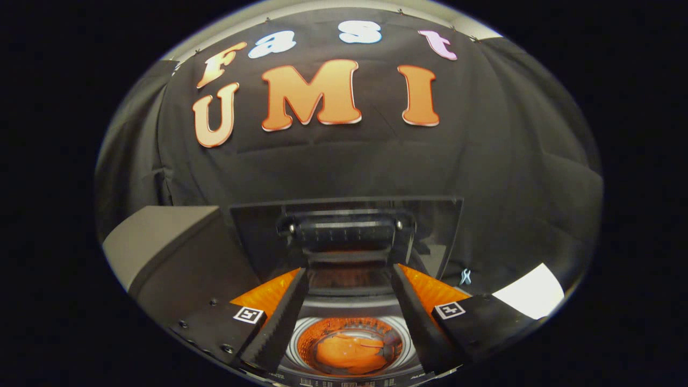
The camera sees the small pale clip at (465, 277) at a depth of 991 mm.
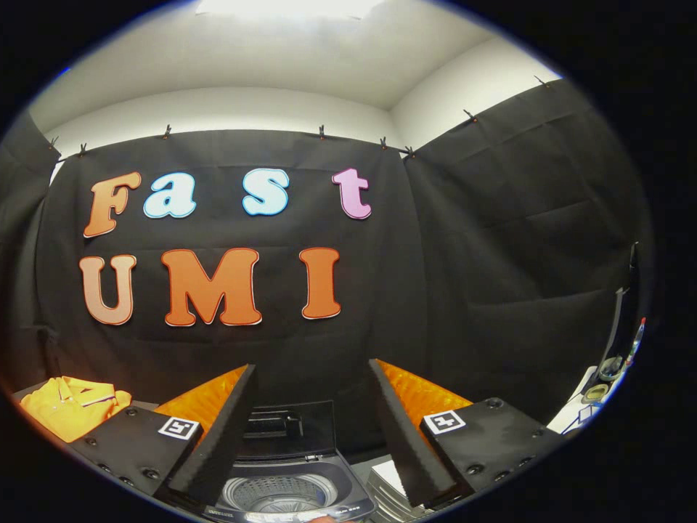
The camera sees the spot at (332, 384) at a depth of 878 mm.
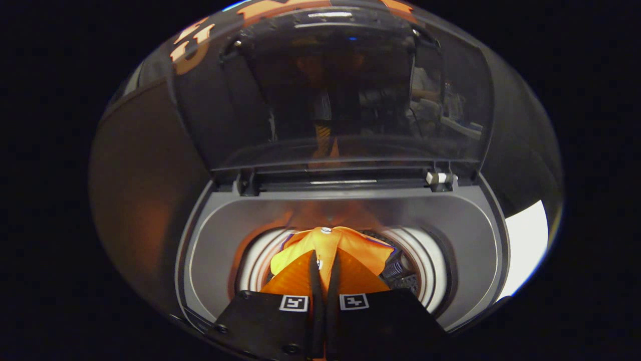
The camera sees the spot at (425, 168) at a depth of 163 mm.
